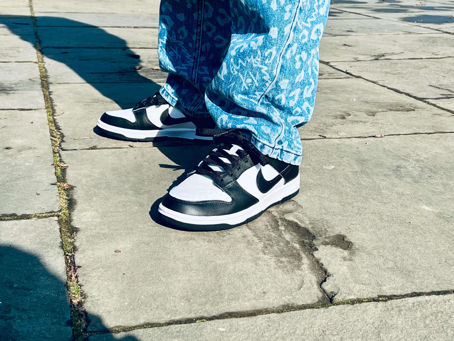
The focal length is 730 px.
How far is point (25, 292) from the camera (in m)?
1.05
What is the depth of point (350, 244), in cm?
119.8
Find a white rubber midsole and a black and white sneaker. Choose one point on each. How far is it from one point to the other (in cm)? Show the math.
White rubber midsole: pixel (237, 216), depth ≈ 125.0 cm
Black and white sneaker: pixel (229, 186), depth ≈ 127.7 cm
Gap in the image plane ≈ 5.2 cm
Depth gap = 127.7 - 125.0 = 2.7 cm
Distance = √(gap in the image plane² + depth gap²) = √(5.2² + 2.7²) = 5.9 cm
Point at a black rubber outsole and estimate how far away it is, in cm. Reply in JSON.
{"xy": [220, 225], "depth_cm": 123.4}
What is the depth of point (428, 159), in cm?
154.6
